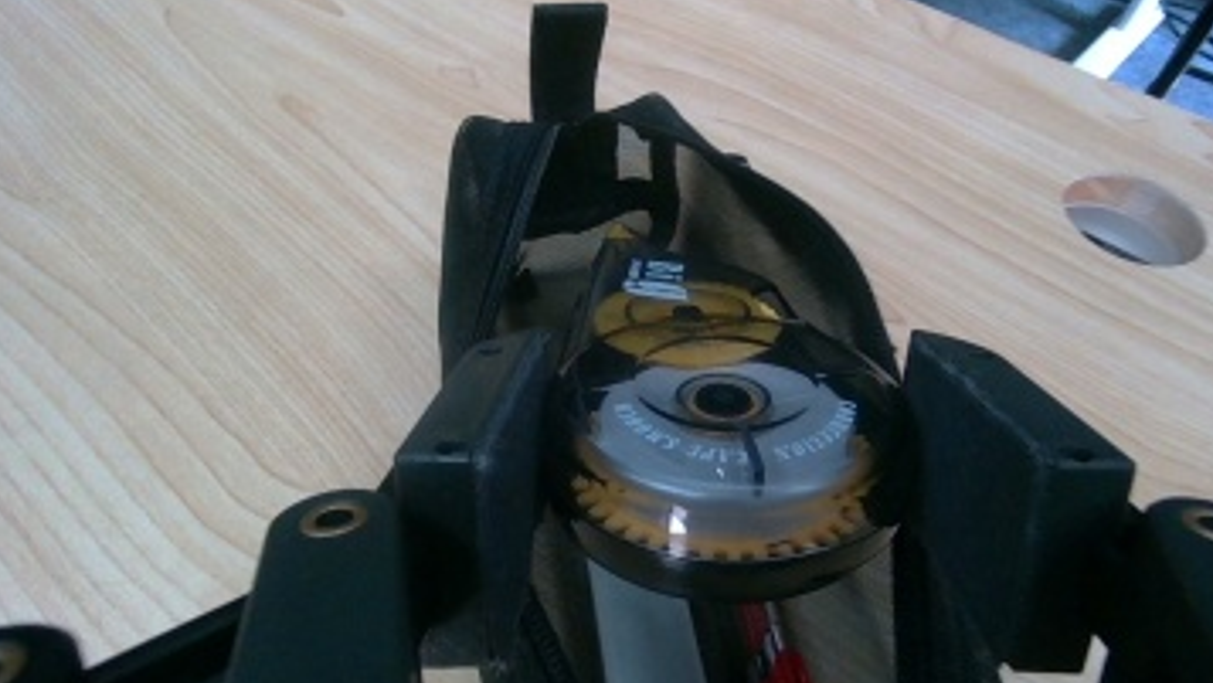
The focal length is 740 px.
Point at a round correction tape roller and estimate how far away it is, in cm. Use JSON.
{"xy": [728, 426], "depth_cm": 8.7}
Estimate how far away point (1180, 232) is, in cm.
26.4
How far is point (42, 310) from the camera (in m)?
0.220
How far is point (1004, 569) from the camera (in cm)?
7.4
